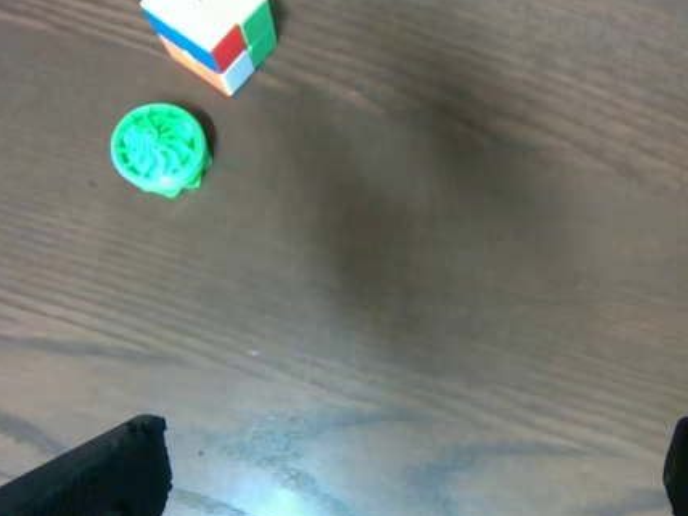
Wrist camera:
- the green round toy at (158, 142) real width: 5.4cm
